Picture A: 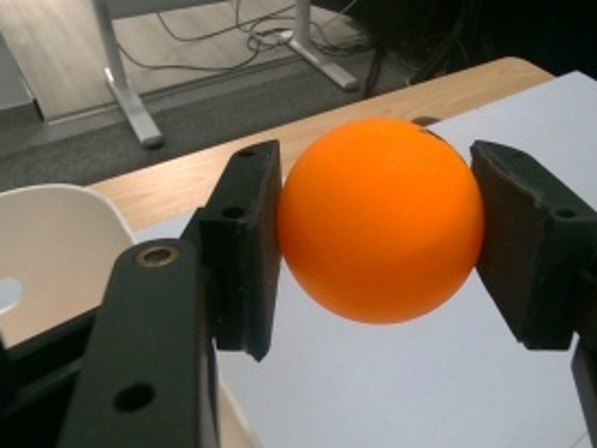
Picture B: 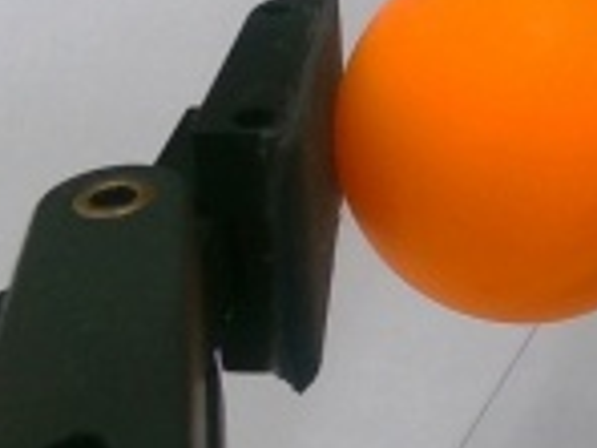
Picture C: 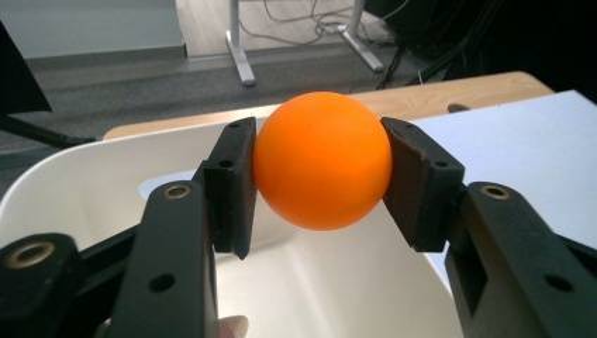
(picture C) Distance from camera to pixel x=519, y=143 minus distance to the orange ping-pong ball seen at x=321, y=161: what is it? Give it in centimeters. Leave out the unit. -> 36
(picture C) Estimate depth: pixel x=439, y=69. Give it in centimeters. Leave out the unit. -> 157
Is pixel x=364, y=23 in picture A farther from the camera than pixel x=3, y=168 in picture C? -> yes
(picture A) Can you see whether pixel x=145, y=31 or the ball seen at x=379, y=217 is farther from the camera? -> pixel x=145, y=31
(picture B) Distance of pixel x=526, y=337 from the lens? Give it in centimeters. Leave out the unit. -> 23
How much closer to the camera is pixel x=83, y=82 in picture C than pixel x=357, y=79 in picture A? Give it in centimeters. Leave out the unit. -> 52
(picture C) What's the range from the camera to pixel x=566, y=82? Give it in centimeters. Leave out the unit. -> 121
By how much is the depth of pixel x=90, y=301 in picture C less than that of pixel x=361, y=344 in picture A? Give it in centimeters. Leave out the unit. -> 25
